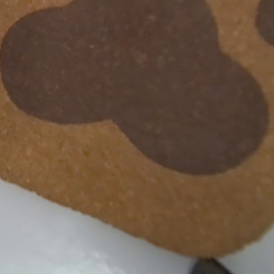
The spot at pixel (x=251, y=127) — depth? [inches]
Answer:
I'd say 3.9 in.
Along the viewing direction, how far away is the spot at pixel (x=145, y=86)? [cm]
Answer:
Its depth is about 9.5 cm.
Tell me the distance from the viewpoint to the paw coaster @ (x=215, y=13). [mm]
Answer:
The camera is 92 mm from the paw coaster @ (x=215, y=13).
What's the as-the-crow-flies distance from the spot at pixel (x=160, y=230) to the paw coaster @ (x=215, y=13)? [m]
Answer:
That's roughly 0.055 m.
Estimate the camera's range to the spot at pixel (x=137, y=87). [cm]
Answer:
9.5 cm, roughly.
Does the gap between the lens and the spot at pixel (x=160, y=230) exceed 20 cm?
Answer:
No
